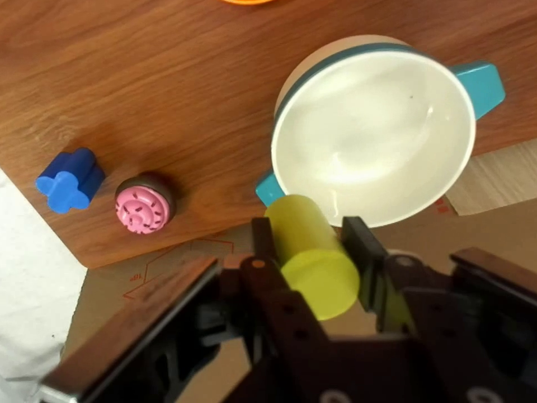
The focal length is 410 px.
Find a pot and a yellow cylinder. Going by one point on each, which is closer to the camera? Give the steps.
Pot: pixel (373, 129), depth ≈ 31.5 cm
Yellow cylinder: pixel (312, 262), depth ≈ 13.4 cm
Comparison: 13.4 < 31.5
Closer to the camera: yellow cylinder
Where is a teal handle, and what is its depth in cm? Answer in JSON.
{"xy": [267, 189], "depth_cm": 28.4}
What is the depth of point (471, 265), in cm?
11.5
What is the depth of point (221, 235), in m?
0.395
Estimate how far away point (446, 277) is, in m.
0.119
